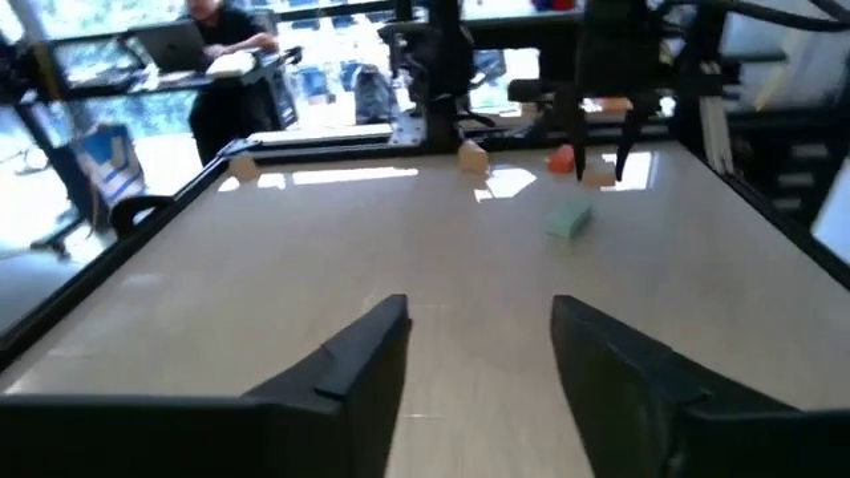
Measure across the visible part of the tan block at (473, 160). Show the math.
True span ≈ 4.8 cm
Edge pixels: (473, 141), (473, 174)
Span in the image = 174 - 141 = 33 px
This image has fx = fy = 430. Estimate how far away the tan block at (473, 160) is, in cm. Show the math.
Distance from the camera = focal length * true span / span in the image = 430 * 4.8 / 33 = 62.5 cm
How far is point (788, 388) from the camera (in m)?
0.29
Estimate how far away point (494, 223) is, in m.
0.50
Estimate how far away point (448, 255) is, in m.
0.46
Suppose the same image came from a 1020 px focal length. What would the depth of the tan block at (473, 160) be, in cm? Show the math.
Distance from the camera = focal length * true span / span in the image = 1020 * 4.8 / 33 = 148.4 cm
